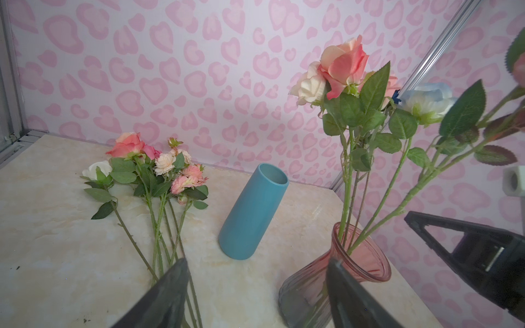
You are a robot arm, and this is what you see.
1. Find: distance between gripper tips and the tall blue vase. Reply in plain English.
About 11.6 inches from the tall blue vase.
